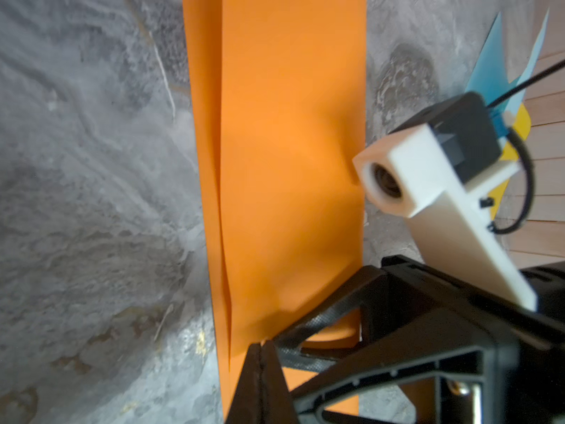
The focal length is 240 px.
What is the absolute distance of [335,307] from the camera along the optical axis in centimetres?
13.5

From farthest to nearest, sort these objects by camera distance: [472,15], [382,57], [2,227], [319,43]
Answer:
[472,15] → [382,57] → [319,43] → [2,227]

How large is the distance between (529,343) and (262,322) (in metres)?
0.104

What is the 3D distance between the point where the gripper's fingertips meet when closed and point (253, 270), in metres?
0.036

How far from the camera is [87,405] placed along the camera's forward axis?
0.080m

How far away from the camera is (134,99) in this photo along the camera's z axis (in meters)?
0.085

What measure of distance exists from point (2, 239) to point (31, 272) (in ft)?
0.040

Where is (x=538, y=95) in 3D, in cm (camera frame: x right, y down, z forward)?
(52.1, -22.3, 53.4)

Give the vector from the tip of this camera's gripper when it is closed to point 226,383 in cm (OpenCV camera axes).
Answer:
(-2.1, 2.9, 2.2)

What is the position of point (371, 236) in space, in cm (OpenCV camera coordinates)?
(6.8, 1.8, 19.1)

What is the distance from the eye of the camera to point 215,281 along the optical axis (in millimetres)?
110

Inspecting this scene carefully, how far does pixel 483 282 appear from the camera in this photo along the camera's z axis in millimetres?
111

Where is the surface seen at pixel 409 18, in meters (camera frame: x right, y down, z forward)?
(0.103, -0.149, 0.205)

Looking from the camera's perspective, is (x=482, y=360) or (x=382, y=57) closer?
(x=482, y=360)

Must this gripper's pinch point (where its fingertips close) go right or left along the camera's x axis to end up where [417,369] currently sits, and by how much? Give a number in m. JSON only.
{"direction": "right", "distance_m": 0.059}

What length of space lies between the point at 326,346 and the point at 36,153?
15.8cm

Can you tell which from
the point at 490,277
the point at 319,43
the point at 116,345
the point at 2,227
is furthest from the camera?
the point at 319,43

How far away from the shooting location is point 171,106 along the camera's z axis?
0.305 feet

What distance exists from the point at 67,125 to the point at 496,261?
16.4cm

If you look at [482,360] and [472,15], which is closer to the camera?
[482,360]

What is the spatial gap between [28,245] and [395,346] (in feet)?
0.449

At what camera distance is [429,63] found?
233 millimetres

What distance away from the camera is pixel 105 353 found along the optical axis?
0.083 m

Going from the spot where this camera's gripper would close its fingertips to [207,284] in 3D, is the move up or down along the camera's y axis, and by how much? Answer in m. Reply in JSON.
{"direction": "up", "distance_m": 0.020}

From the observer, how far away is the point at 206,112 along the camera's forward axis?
10.2 cm

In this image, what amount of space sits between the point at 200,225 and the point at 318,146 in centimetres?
7.4

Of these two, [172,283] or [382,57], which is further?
[382,57]
